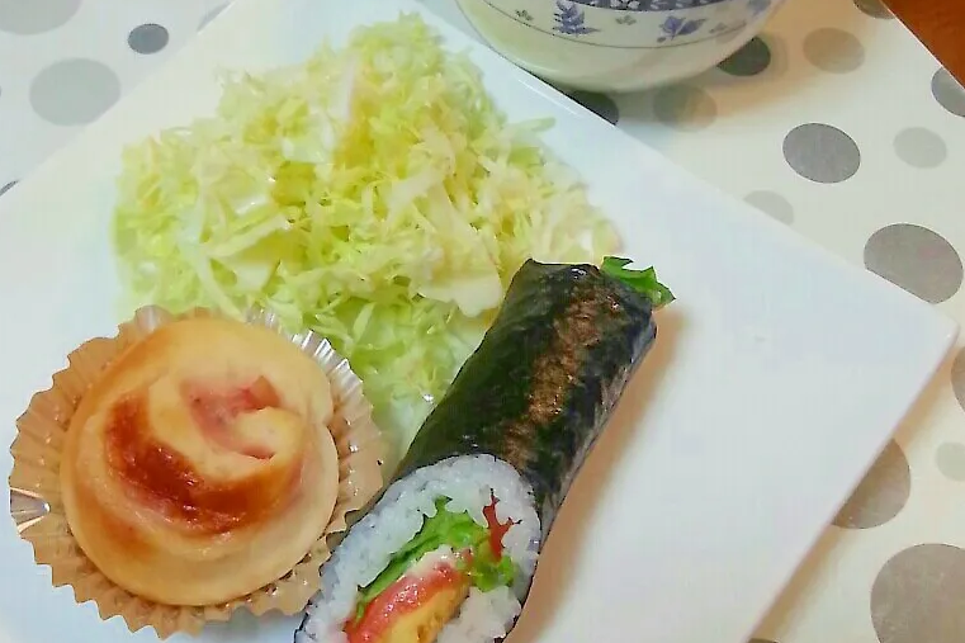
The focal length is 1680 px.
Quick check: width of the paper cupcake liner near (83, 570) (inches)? 3.3 in
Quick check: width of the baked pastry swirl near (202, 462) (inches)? 2.6 in
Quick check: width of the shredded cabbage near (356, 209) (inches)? 4.8 in
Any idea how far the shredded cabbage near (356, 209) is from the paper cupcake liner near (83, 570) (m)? 0.111 m
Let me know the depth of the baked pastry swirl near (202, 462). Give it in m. 0.370 m
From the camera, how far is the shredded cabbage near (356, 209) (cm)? 41.5 cm
